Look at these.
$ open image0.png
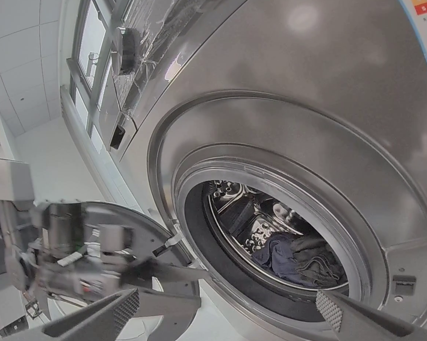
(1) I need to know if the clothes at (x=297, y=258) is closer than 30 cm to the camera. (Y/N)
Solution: N
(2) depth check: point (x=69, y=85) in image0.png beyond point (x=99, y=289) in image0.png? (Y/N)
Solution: Y
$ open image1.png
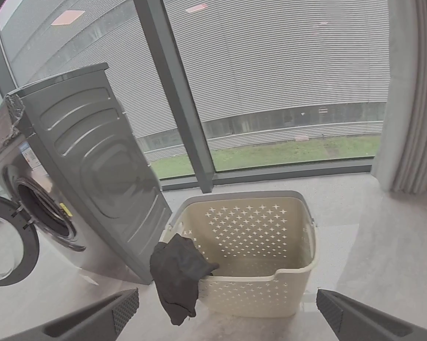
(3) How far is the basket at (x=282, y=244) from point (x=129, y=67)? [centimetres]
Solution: A straight line from the basket at (x=282, y=244) to point (x=129, y=67) would be 114.0 cm long.
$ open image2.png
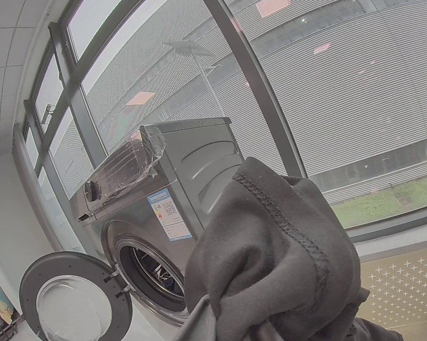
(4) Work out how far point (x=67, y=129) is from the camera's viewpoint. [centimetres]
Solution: The distance from the camera to point (x=67, y=129) is 189.0 cm.
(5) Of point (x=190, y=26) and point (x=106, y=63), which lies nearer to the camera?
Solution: For point (x=190, y=26) versus point (x=106, y=63), closer to the camera is point (x=190, y=26).
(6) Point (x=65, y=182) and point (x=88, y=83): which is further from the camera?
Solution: Looking at point (x=65, y=182) and point (x=88, y=83), the one further back is point (x=65, y=182).
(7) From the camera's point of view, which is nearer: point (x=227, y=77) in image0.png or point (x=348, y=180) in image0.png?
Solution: Measured from the camera, the closer of point (x=227, y=77) in image0.png and point (x=348, y=180) in image0.png is point (x=348, y=180) in image0.png.
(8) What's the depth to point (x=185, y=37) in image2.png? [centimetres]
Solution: The z-distance from the camera to point (x=185, y=37) in image2.png is 102.3 cm.
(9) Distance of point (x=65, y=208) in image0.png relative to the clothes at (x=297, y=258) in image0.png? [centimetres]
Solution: The Euclidean distance from the clothes at (x=297, y=258) in image0.png to point (x=65, y=208) in image0.png measures 42.5 cm.
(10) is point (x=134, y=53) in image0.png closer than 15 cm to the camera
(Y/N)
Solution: N
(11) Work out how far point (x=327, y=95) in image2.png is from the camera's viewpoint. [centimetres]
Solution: Point (x=327, y=95) in image2.png lies at roughly 79.6 cm from the camera.
